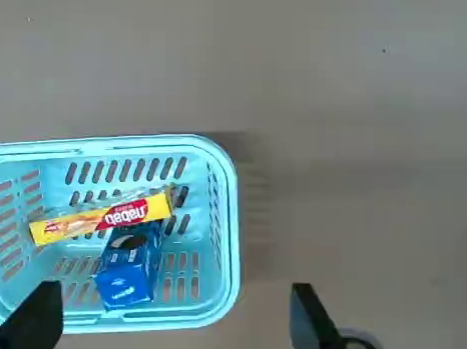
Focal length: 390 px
The blue cardboard cookie pack within 40 cm of the fingers' ends? Reply YES or NO.

YES

How far ahead along the tool axis is the yellow snack box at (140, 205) from the TCP? Answer in centimetres. Leave out the unit.

37.0

Please report the distance between the fingertips and the blue basket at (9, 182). Answer in centimetres. Leave out the unit.

43.9

